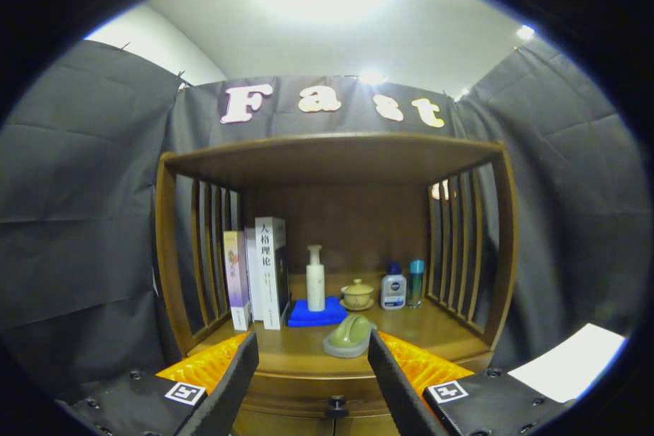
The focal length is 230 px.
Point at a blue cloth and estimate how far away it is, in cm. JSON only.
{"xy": [302, 318], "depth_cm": 47.6}
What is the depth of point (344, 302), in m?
0.57
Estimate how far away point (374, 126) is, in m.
1.11
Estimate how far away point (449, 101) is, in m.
1.16
